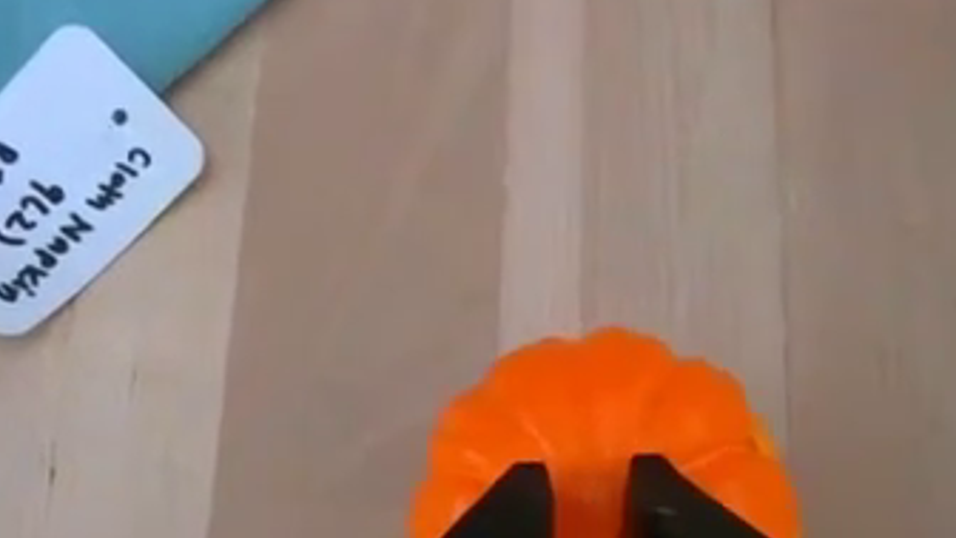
Which direction, right or left as seen by the camera, moves the white tag at [18, 209] horizontally farther from the pumpkin?
Left.

To start with the rightmost of the two items in the image, which should the arm pick up, the pumpkin or the white tag at [18, 209]?
The pumpkin.

Sliding a ruler held flat across the picture from its bottom edge upward, which of the pumpkin or the white tag at [18, 209] does the ruler reach first?
The pumpkin.

